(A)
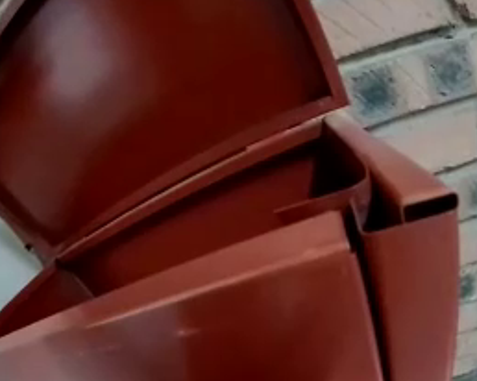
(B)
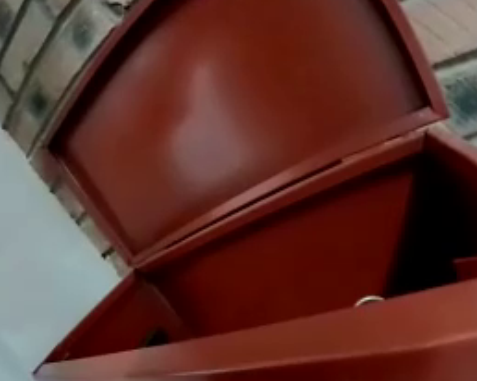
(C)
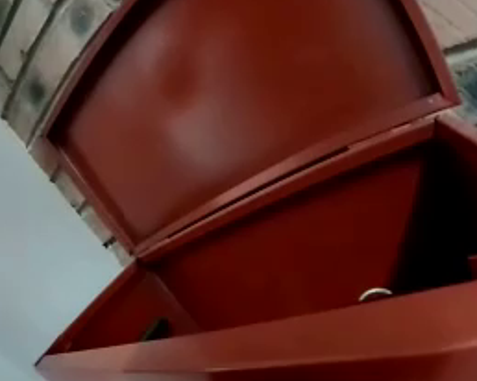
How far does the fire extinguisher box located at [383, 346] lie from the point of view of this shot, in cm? Measured from the camera, the fire extinguisher box located at [383, 346] is 4.4 cm away.
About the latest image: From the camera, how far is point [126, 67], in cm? Point [126, 67] has a depth from the camera of 27.3 cm.
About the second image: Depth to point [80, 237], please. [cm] Relative to the camera, point [80, 237] sits at a depth of 37.4 cm.
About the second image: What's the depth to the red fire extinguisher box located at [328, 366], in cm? The red fire extinguisher box located at [328, 366] lies at roughly 5.3 cm from the camera.
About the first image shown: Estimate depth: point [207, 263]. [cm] Point [207, 263] sits 6.5 cm from the camera.
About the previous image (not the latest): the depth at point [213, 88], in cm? Point [213, 88] is at a depth of 25.3 cm.
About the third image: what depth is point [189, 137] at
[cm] Point [189, 137] appears at a camera distance of 27.6 cm.
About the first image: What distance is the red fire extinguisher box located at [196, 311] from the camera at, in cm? The camera is separated from the red fire extinguisher box located at [196, 311] by 5.9 cm.
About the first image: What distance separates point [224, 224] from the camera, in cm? The z-distance from the camera to point [224, 224] is 24.7 cm.
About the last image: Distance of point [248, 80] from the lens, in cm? The camera sees point [248, 80] at a depth of 23.3 cm.
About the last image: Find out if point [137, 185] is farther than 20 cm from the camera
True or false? True
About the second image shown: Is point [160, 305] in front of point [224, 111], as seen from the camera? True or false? False
